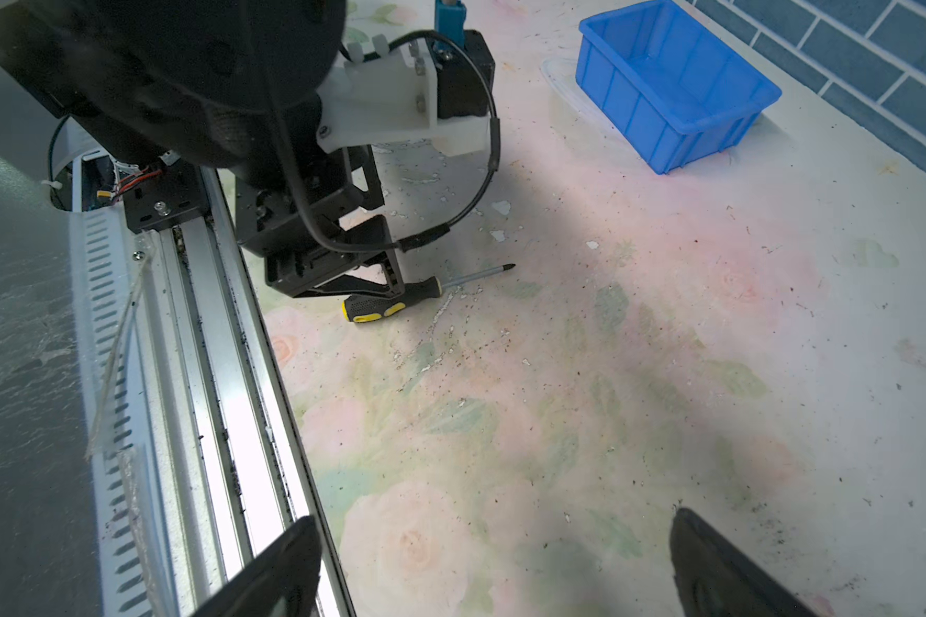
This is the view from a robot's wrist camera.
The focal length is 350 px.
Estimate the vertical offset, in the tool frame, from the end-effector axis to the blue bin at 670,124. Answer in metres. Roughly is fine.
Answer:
0.10m up
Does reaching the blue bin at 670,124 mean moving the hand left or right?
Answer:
Right
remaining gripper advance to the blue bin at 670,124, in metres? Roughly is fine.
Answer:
Approx. 0.33m
